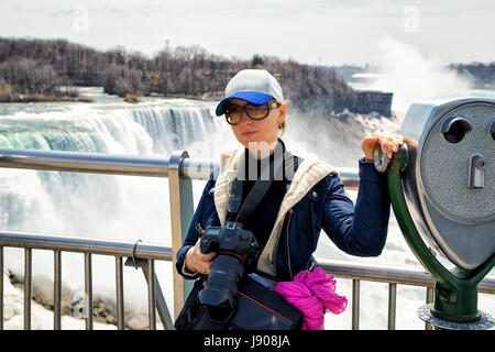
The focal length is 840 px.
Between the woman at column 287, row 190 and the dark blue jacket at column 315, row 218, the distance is 0.11 m.
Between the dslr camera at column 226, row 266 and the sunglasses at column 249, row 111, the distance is 0.45 m.
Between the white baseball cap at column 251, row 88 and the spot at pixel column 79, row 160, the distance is 0.82 m.
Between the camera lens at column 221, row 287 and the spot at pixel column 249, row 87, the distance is 0.56 m.
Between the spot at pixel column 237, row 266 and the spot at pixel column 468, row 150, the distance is 0.64 m.
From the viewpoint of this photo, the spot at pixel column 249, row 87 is 2.29 m away.
